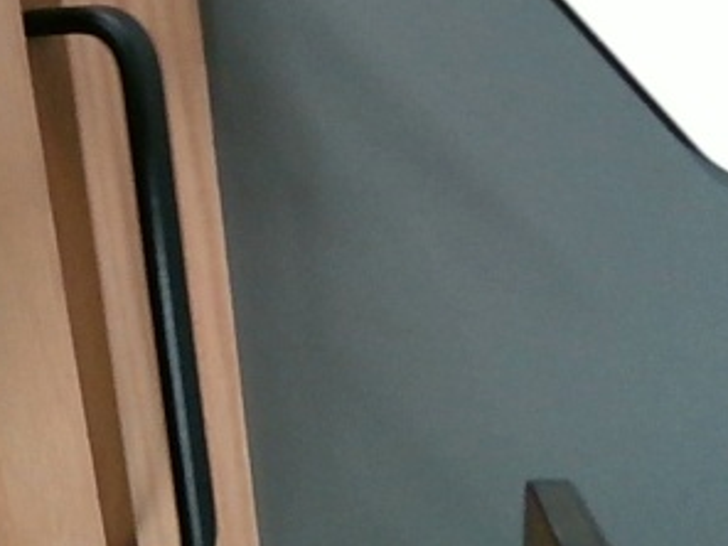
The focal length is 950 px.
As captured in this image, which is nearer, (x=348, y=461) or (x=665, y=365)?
(x=665, y=365)

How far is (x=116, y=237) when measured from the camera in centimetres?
28.1

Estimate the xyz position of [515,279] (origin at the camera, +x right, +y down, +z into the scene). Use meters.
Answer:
(0.056, 0.002, 0.363)

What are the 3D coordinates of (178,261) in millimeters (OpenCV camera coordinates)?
(-49, -3, 247)

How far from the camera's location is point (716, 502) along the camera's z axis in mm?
375

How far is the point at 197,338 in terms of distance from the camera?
0.356 metres

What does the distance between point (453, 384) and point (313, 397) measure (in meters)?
0.058

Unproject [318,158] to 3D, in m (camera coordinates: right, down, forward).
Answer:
(-0.018, -0.045, 0.364)

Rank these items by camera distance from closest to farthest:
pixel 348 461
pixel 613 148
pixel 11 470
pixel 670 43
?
pixel 11 470, pixel 670 43, pixel 613 148, pixel 348 461

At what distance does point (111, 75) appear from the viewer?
27.5 cm

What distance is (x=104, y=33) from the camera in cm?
23.2

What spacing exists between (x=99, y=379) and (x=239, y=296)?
0.125 meters

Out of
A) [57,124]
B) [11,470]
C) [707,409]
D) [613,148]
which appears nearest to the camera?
[11,470]

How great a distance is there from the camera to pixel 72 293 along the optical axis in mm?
254

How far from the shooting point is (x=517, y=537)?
398 mm

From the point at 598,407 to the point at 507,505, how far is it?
57 mm

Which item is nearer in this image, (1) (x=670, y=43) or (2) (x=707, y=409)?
(1) (x=670, y=43)

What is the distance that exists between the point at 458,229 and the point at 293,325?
0.261 feet

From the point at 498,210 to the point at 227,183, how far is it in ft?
0.350

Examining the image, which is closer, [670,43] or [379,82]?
[670,43]

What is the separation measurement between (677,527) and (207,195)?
0.220 meters

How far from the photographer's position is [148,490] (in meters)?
0.300

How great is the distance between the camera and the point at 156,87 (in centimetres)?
23.7
